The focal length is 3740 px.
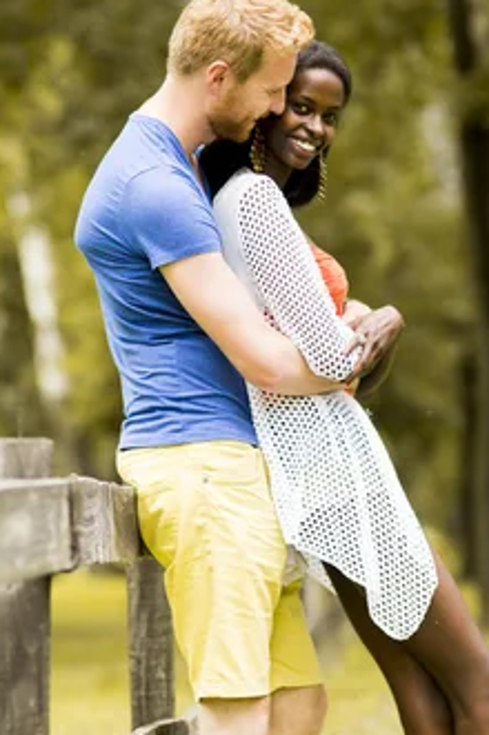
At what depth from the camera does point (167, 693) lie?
32.0ft

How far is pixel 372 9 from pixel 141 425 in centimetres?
2829

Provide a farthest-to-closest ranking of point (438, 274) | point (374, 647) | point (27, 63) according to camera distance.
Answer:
point (438, 274), point (27, 63), point (374, 647)

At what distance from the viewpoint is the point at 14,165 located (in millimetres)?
44575

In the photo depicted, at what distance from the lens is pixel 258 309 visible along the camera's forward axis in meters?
8.04

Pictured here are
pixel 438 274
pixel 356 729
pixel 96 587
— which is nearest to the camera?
pixel 356 729

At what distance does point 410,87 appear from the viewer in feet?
129

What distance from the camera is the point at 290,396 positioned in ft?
27.0

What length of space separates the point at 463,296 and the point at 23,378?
12707mm

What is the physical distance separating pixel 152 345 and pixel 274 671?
0.90 m

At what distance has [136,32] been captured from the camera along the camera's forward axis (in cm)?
3281

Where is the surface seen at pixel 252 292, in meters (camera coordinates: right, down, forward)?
(0.02, -0.16, 8.16)

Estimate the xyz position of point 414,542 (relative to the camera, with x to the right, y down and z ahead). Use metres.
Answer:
(0.37, 0.38, 8.14)

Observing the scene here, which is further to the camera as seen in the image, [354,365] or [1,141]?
[1,141]

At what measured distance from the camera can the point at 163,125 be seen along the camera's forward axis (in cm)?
806

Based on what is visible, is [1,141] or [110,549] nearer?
[110,549]

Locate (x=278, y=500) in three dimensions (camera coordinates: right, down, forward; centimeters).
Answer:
(7, 29, 801)

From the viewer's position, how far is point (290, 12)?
8017mm

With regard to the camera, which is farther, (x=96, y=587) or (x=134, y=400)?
(x=96, y=587)

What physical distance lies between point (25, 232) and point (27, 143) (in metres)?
8.47

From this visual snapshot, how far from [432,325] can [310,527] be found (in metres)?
50.2

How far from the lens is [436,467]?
75242 millimetres

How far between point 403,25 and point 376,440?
28.5 m
